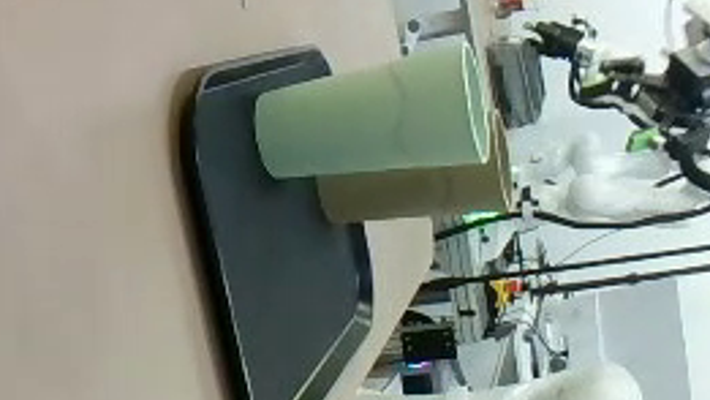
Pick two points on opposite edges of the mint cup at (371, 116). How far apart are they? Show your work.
True span ≈ 7.2 cm
Opposite edges: (366, 68), (378, 171)
Span in the image = √((378 − 366)² + (171 − 68)²) = 104 px
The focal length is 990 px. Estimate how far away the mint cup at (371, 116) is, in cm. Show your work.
Distance = focal length × true span / span in the image = 990 × 7.2 / 104 = 68.5 cm
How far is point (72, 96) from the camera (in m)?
0.48
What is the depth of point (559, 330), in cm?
291.0
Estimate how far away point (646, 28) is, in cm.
352.8
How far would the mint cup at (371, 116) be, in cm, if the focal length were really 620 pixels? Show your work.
Distance = focal length × true span / span in the image = 620 × 7.2 / 104 = 42.9 cm
